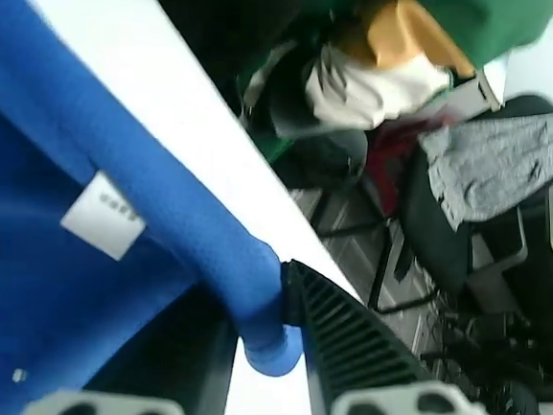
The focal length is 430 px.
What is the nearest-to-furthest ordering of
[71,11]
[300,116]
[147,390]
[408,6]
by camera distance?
[147,390], [71,11], [408,6], [300,116]

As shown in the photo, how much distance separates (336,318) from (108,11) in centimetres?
32.0

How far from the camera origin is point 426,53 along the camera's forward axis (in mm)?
501

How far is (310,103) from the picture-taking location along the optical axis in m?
0.615

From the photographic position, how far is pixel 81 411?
0.243 ft

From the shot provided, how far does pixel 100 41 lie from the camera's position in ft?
1.053

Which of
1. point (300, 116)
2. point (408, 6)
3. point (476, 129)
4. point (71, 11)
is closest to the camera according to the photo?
point (71, 11)

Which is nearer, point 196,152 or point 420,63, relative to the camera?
point 196,152

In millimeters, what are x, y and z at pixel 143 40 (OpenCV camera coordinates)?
(-105, -132, 351)

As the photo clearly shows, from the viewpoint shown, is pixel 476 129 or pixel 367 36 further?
pixel 476 129

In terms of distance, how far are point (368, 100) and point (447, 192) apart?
51.13 inches

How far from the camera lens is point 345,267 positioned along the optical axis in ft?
5.808

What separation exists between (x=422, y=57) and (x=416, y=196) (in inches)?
42.38

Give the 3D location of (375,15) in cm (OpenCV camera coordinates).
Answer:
(11.2, -21.7, 49.0)

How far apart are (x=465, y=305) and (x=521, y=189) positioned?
782 mm

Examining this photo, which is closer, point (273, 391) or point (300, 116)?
point (273, 391)

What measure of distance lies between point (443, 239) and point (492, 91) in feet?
1.770

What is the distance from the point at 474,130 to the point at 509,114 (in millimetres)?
129

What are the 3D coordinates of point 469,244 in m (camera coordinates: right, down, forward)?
(0.794, 0.154, 1.747)

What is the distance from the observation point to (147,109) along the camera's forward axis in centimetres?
33.3

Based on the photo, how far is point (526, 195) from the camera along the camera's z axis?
64.30 inches

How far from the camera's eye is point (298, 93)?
2.101ft

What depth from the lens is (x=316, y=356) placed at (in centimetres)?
9.4
